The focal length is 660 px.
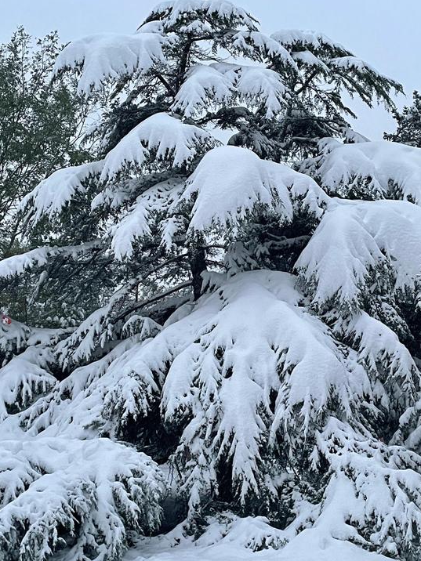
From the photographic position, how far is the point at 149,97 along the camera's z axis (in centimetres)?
999

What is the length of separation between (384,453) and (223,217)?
8.71 ft

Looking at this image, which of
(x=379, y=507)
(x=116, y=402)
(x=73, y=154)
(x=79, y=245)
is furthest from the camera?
(x=73, y=154)

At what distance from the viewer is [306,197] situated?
729 cm

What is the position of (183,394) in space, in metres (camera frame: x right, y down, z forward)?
(-0.25, 1.08, 6.26)

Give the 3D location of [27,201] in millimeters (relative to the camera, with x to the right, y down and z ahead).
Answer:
(-2504, -1075, 9060)

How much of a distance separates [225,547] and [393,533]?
53.9 inches

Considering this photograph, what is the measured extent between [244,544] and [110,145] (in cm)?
635

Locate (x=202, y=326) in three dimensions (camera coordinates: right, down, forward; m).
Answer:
(-0.08, 0.49, 7.12)

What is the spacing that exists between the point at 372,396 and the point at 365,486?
1172mm

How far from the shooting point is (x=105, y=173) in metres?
7.95

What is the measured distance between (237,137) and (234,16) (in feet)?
5.43

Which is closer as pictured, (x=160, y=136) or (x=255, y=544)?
(x=255, y=544)

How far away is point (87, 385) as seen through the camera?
8.00 meters

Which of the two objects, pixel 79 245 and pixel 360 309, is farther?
pixel 79 245

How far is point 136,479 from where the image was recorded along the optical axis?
5491mm

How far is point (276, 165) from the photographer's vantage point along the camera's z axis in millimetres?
7445

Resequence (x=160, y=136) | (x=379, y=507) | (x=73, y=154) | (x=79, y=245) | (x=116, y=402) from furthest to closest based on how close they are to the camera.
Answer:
(x=73, y=154) > (x=79, y=245) > (x=160, y=136) > (x=116, y=402) > (x=379, y=507)

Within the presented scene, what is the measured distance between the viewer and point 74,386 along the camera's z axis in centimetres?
797

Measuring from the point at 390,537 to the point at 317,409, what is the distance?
3.98 ft

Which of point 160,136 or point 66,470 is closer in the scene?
point 66,470

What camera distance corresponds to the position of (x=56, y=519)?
5008mm

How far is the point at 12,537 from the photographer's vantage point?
491 cm
